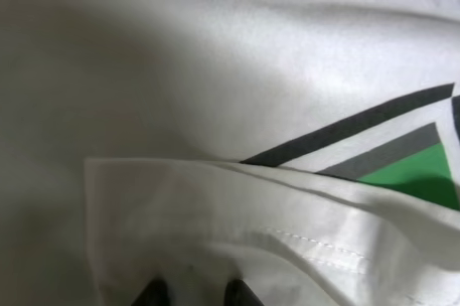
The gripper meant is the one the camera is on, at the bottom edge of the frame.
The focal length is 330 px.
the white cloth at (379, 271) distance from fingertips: 5.8 cm
